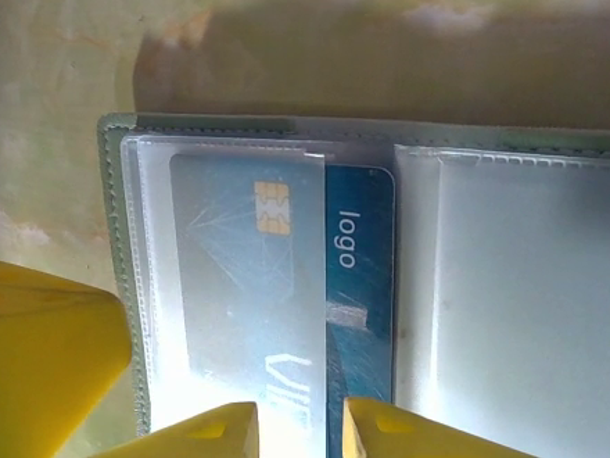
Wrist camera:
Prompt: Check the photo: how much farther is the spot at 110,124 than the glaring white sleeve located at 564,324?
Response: ~2.3 inches.

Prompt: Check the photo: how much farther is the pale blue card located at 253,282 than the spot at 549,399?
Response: ~1.2 inches.

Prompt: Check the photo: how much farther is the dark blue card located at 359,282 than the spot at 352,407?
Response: ~0.9 inches.

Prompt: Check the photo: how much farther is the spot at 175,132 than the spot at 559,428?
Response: ~1.4 inches.

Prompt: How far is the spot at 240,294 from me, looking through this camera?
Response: ~5.0 inches.

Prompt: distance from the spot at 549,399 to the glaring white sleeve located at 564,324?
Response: ~0.6 inches.

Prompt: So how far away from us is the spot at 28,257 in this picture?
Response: ~7.5 inches.

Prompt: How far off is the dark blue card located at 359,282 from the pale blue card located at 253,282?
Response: ~1.1 inches.

